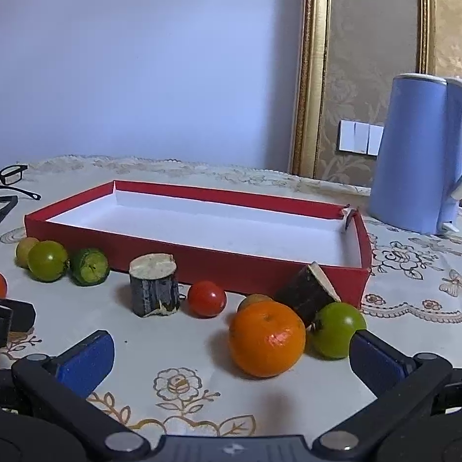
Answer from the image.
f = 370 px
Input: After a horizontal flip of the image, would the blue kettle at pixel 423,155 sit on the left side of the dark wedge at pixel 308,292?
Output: Yes.
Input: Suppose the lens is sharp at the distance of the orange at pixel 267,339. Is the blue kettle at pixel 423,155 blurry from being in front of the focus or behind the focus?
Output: Behind the focus.
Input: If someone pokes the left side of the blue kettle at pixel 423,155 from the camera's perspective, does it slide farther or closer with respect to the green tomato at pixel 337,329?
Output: Farther.
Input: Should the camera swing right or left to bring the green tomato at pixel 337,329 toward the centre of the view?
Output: Right.
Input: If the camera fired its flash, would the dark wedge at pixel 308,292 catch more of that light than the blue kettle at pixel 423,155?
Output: Yes.
